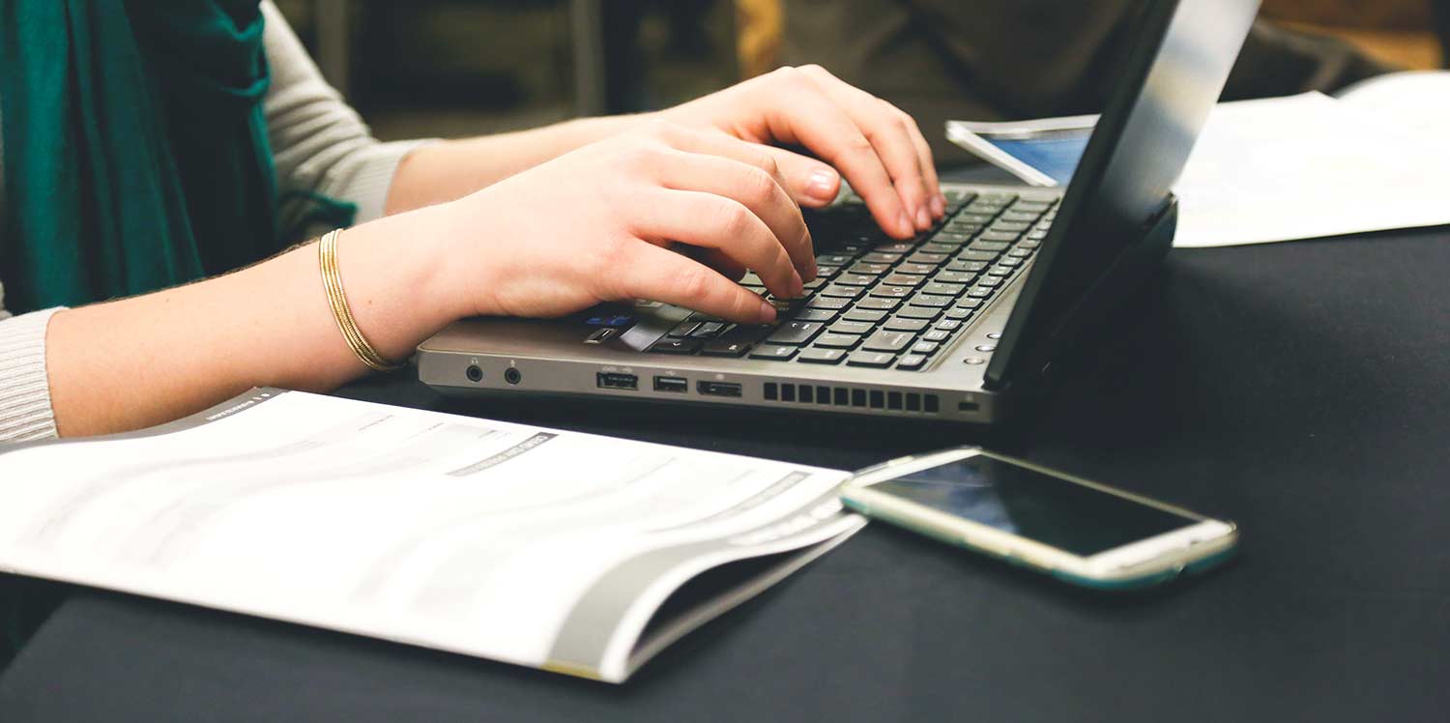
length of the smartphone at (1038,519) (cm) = 12.4
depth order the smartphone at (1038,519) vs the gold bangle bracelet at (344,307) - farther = gold bangle bracelet
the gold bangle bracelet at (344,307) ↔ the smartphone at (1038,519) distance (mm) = 322
